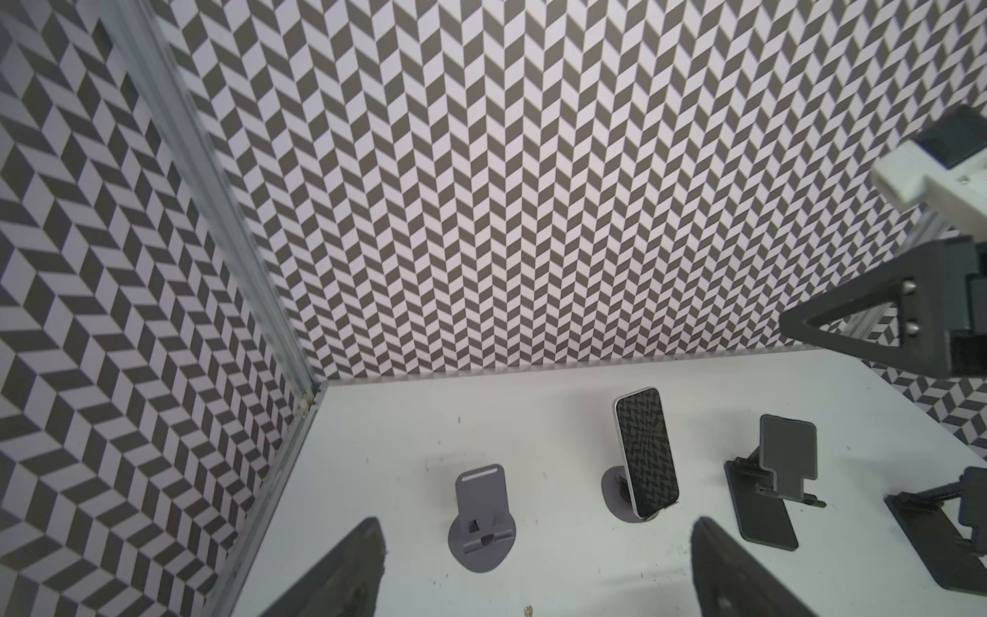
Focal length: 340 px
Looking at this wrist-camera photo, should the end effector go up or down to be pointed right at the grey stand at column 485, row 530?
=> down
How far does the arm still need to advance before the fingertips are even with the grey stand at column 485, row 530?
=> 22.1 centimeters
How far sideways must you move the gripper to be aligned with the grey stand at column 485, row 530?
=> left 5.0 centimeters
